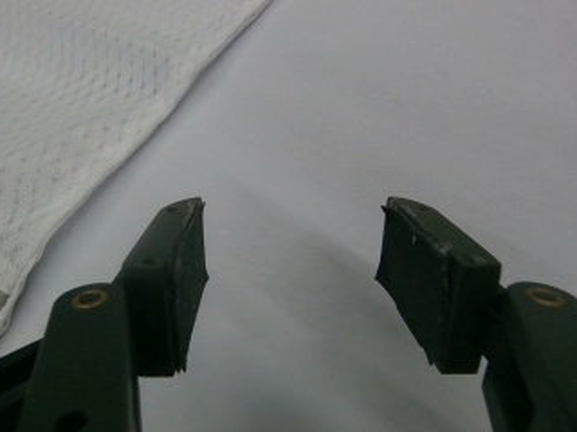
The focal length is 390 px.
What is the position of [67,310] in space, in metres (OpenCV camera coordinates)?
(-0.035, 0.015, 0.060)

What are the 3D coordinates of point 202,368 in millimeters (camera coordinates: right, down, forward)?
(-27, 48, 122)

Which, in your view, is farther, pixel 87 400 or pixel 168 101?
pixel 168 101

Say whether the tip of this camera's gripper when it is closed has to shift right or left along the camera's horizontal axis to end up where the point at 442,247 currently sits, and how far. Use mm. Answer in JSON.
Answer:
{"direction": "right", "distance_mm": 25}

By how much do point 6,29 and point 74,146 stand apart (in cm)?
8.8

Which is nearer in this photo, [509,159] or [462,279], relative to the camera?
[462,279]

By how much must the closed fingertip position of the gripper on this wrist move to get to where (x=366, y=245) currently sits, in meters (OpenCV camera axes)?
(0.023, 0.004, 0.022)

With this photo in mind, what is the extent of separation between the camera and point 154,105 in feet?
0.507

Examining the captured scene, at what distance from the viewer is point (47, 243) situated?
139mm

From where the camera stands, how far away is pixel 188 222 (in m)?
0.085

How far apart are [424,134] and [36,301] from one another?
0.153m

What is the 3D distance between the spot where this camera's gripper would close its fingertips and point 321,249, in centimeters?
2.4

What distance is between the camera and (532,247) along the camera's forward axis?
0.437ft

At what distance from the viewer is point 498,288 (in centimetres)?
7.1

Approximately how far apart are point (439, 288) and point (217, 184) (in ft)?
0.307

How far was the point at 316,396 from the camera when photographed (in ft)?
0.384

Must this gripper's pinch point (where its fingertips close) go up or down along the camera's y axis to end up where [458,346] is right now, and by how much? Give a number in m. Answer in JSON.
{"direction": "down", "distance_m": 0.018}

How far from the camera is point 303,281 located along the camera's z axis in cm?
13.1

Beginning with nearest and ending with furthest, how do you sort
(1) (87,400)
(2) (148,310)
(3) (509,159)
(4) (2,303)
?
(1) (87,400), (2) (148,310), (4) (2,303), (3) (509,159)

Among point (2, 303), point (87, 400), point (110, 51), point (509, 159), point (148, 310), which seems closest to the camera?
point (87, 400)

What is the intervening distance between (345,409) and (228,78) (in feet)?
0.438

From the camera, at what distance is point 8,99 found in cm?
16.0

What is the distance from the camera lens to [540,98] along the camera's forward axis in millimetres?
158

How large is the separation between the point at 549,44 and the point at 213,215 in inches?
6.16

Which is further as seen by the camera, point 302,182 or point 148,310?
point 302,182

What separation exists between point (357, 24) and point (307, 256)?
0.111 metres

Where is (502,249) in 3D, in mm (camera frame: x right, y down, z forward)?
(71, 11, 134)
